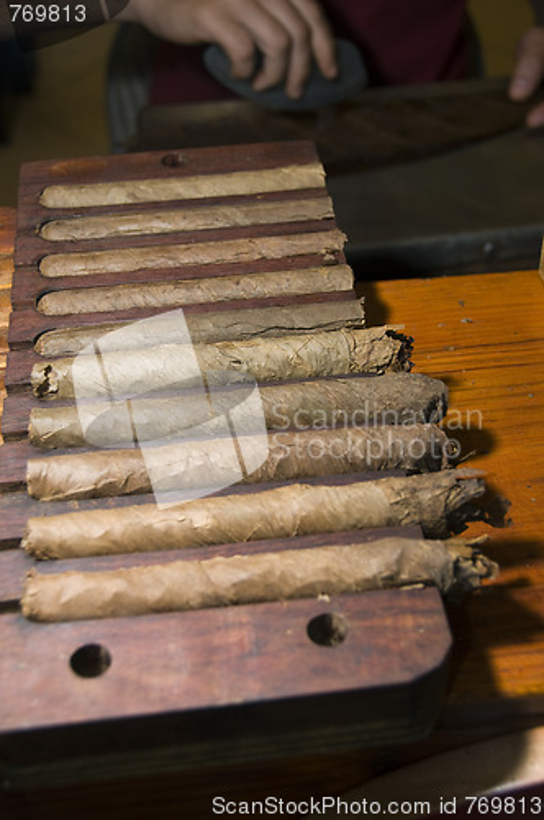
| estimated depth of the rolled cigar seen at (x=251, y=578) (inches) | 16.5 |
| range the rolled cigar seen at (x=251, y=578) to the point at (x=303, y=325) (inches) | 5.0 |
| the point at (x=303, y=325) distance from viewpoint (inches) | 20.1 |
| the point at (x=199, y=181) depth (inches) | 22.7 |
